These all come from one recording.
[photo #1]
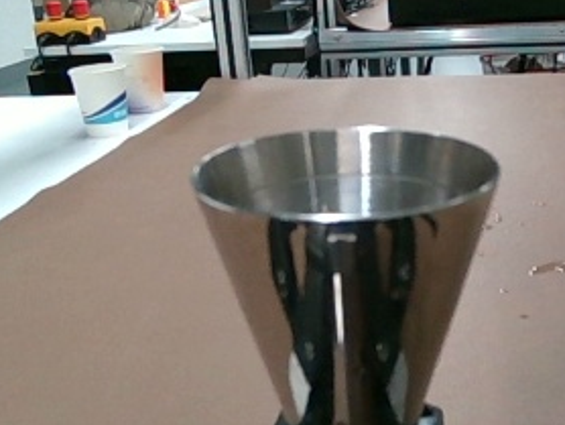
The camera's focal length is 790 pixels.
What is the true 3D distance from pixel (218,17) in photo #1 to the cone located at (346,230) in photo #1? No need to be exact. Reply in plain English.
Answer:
I'd say 115 centimetres.
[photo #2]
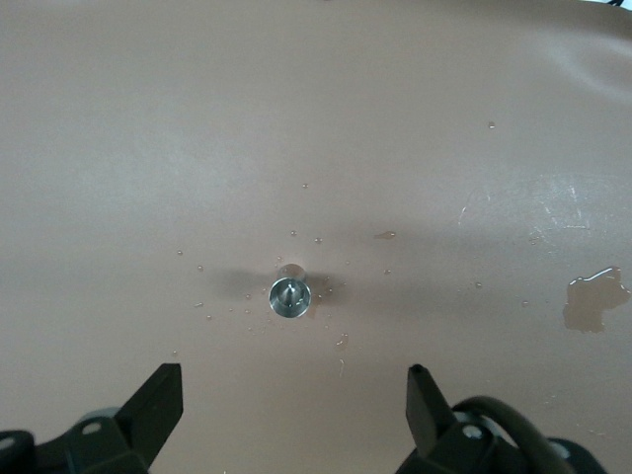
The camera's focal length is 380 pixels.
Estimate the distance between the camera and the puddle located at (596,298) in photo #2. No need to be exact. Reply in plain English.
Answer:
Around 59 centimetres.
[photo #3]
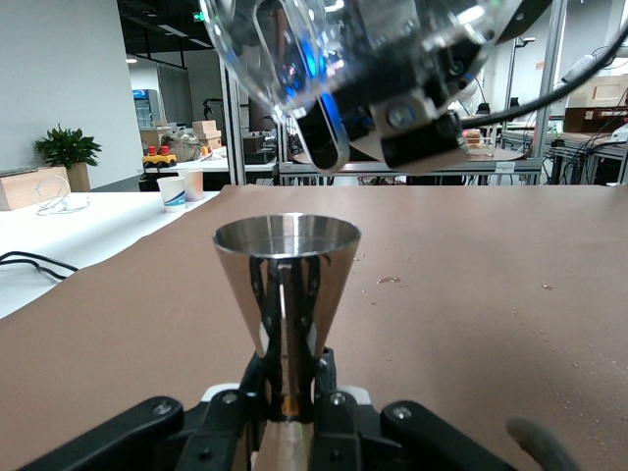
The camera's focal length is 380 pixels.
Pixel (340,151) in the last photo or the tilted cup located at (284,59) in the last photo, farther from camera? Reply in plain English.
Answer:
Probably pixel (340,151) in the last photo.
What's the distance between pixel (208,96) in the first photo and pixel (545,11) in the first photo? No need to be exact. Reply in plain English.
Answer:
~92 centimetres
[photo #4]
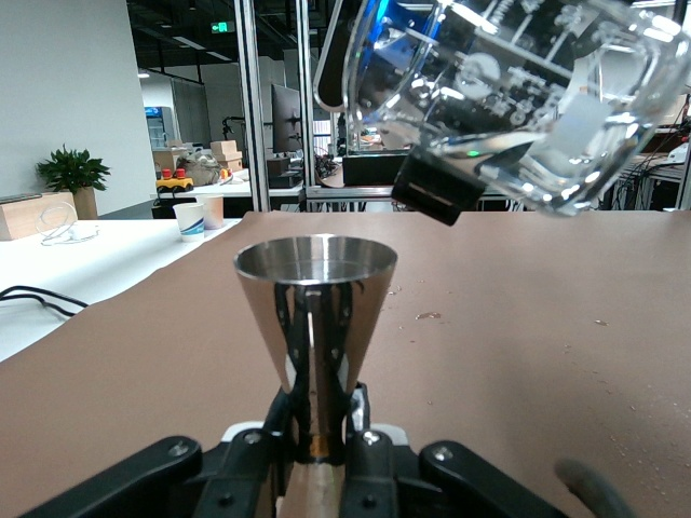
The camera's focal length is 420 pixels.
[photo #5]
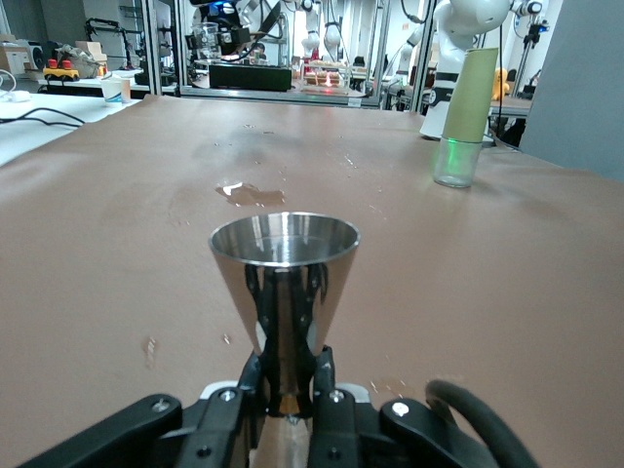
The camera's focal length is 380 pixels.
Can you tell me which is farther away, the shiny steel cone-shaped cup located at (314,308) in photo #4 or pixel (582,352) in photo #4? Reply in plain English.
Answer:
Farther: pixel (582,352) in photo #4
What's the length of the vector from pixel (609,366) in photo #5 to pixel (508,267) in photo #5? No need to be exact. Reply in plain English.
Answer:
My estimate is 15 centimetres.
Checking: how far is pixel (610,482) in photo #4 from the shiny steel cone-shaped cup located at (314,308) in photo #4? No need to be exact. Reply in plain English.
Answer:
29 centimetres
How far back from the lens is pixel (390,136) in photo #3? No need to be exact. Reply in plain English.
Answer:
20 centimetres or so.
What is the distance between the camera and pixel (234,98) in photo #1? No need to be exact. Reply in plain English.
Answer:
Pixel (234,98) in photo #1 sits about 116 centimetres away.
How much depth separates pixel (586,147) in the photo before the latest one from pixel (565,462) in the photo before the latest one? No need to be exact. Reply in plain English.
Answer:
by 14 centimetres
